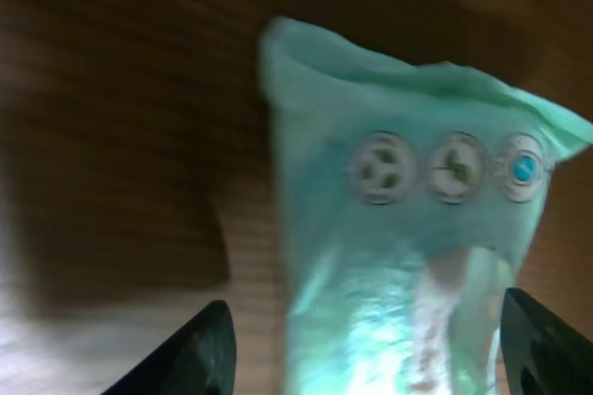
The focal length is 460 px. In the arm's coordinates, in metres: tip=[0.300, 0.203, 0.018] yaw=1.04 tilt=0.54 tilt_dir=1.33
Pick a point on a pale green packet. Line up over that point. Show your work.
Pale green packet: pixel (422, 149)
Spot straight below the gripper: (320, 299)
Error right in the picture ≈ 0.024 m
Error up in the picture ≈ 0.035 m
Picture right, in the arm's axes = (cos(yaw), sin(yaw)) = (cos(1.04), sin(1.04)) = (0.506, 0.862)
Picture up, in the arm's axes = (-sin(yaw), cos(yaw)) = (-0.862, 0.506)
Move = error right × picture right + error up × picture up = 0.024 × (0.506, 0.862) + 0.035 × (-0.862, 0.506) = (-0.018, 0.038) m
Target = tip + move = (0.300, 0.203) + (-0.018, 0.038) = (0.282, 0.241) m
Length of the move = √((-0.018)² + 0.038²) = 0.042 m
Lined up to begin with (within 0.02 m)? 0.042 ≥ 0.02, so no
